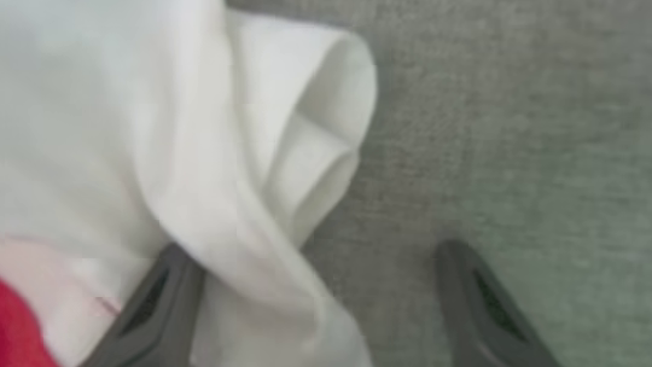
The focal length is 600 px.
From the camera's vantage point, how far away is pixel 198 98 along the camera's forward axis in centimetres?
8.6

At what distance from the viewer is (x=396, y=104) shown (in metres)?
0.097

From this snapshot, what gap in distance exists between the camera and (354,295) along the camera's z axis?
0.097 metres

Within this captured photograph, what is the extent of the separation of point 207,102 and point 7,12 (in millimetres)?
31

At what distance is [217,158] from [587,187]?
5.8 centimetres

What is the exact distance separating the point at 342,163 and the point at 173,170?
26 millimetres

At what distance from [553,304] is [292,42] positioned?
0.190 feet

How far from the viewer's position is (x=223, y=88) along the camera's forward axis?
0.280 ft

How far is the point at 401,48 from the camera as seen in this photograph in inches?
3.81

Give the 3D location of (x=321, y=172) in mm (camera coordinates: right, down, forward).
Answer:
(-1, -2, 90)

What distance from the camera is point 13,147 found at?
88mm

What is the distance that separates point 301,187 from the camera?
8.9 centimetres

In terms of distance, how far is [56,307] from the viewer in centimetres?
9.6

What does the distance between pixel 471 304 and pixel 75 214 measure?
62 millimetres

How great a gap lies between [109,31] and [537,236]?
73 mm

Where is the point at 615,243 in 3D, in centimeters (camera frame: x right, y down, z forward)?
(4.6, 0.9, 9.4)

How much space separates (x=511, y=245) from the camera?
0.095m

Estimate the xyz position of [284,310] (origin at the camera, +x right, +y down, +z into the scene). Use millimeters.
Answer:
(-7, 20, 91)
